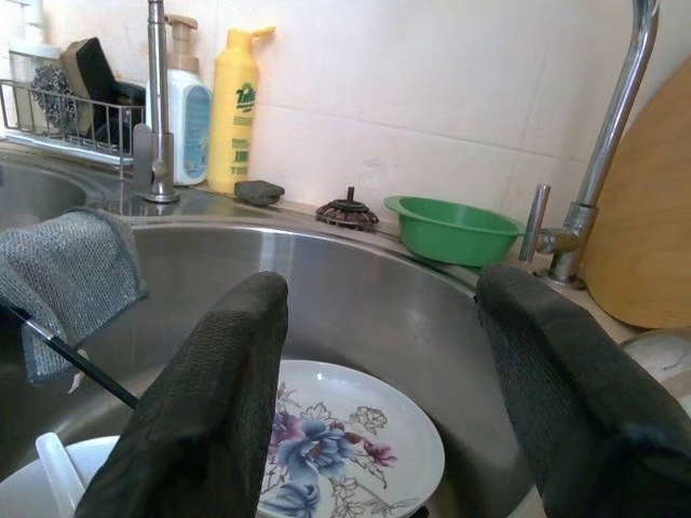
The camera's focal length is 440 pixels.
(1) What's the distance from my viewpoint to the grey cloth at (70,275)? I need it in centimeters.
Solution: 33.9 centimeters
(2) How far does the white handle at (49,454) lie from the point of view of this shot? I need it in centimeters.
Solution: 26.5 centimeters
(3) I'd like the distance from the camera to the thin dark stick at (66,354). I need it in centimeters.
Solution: 31.6 centimeters
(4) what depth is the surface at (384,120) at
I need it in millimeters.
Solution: 529 millimeters
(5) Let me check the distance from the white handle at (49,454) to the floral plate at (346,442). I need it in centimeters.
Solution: 23.3 centimeters
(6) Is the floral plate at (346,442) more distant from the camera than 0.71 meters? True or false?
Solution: false
